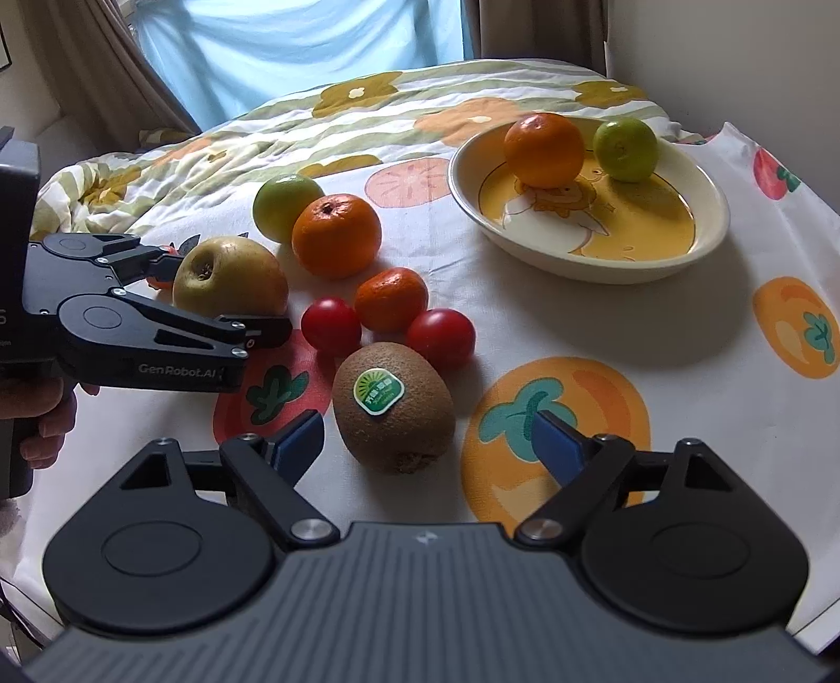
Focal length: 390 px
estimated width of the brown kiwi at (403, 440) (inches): 1.9
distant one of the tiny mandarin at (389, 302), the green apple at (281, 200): green apple
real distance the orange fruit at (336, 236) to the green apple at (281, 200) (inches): 2.6
